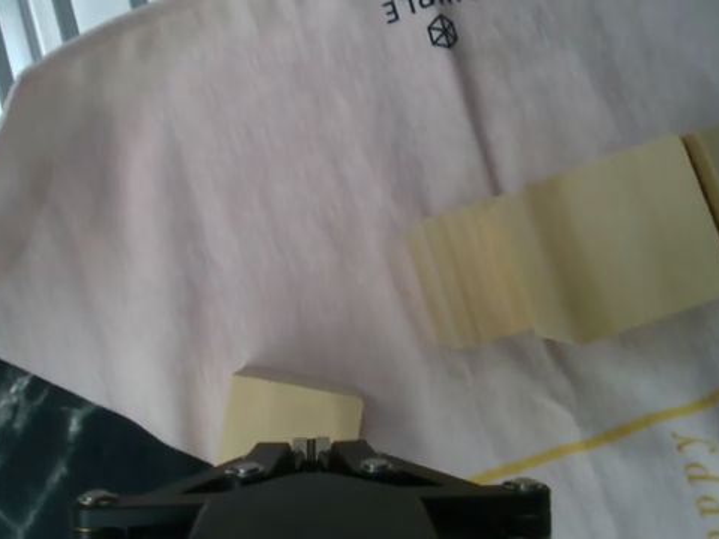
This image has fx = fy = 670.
The camera is separated from the spot at pixel (102, 175) by 34.7 centimeters.
Measured in 3D, the distance from the spot at pixel (659, 443) to the spot at pixel (102, 175) is 31.9 centimeters.
Out of the spot at pixel (709, 340) and the spot at pixel (460, 310), the one further from the camera is the spot at pixel (709, 340).
Taking depth into account, the spot at pixel (484, 252) and the spot at pixel (460, 310) are 2.7 centimeters apart.
The spot at pixel (63, 80) sits 33.7 centimeters from the camera.
Comparing how far the spot at pixel (484, 252) and the spot at pixel (423, 78) are from the camera, the farther is the spot at pixel (423, 78).
The real-world distance between the spot at pixel (423, 78) and the spot at pixel (709, 340) is approximately 20.2 centimeters.
From the lens, the spot at pixel (659, 443) is about 35.8 centimeters away.
